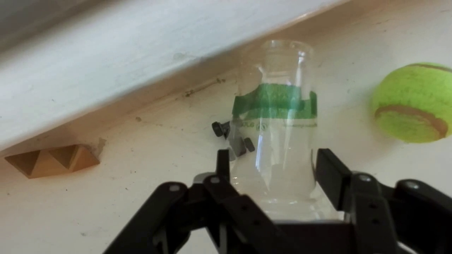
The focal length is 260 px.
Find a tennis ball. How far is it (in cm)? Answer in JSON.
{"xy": [412, 103], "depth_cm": 18.1}
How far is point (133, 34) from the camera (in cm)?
15.2
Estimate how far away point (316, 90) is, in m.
0.23
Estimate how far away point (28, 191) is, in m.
0.24
